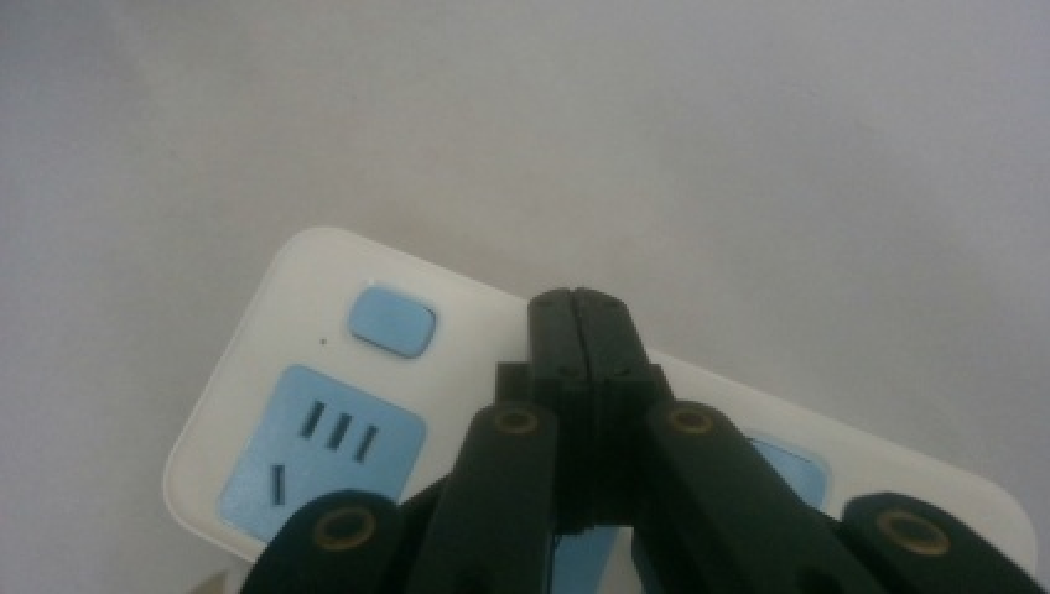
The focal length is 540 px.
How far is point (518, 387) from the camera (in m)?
0.08
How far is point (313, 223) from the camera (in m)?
0.15
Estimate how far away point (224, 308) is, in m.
0.15
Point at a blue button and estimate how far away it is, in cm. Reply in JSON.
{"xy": [390, 320], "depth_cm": 11.6}
